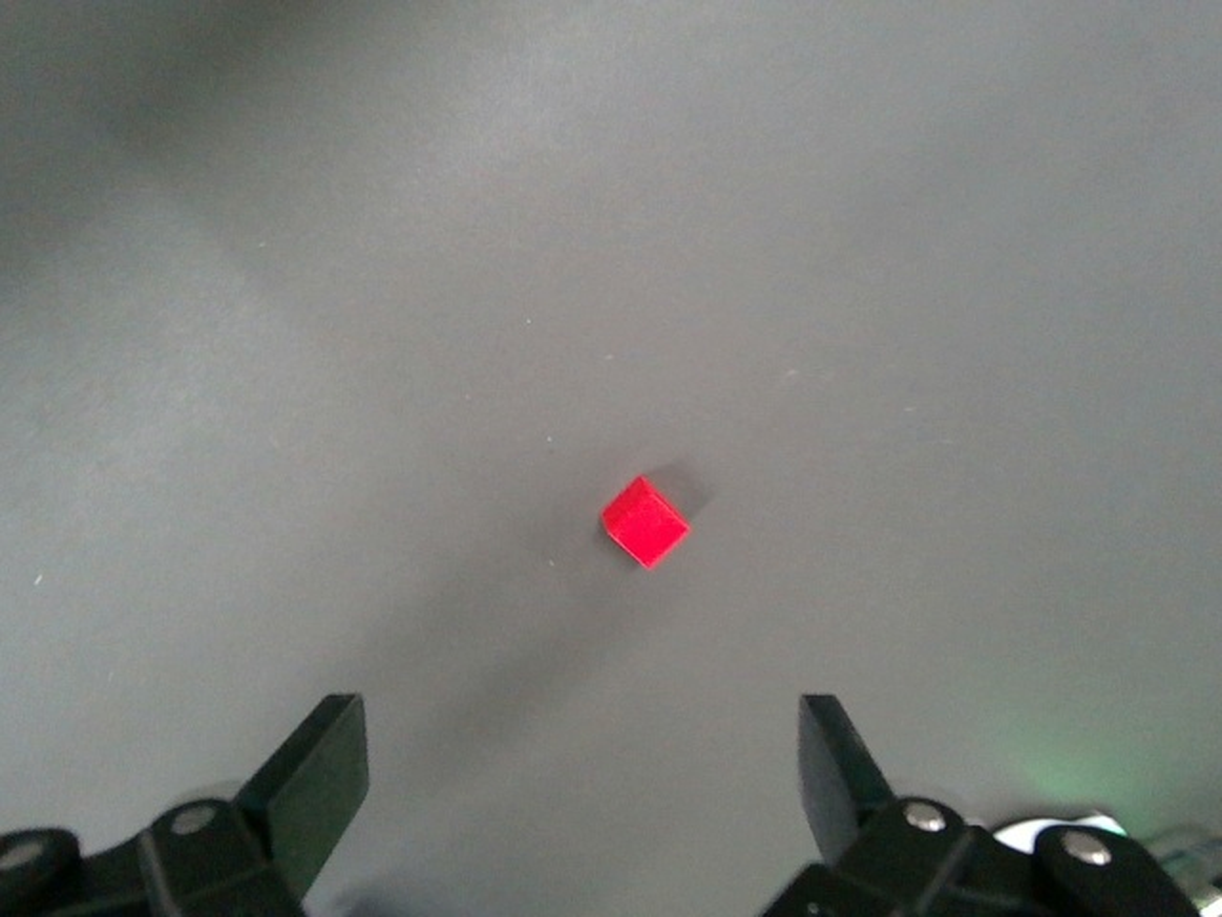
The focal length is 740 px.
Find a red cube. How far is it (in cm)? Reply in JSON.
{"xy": [642, 520], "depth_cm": 43.7}
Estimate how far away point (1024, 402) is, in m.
0.498
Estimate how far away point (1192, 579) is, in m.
0.568
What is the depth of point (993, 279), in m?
0.468
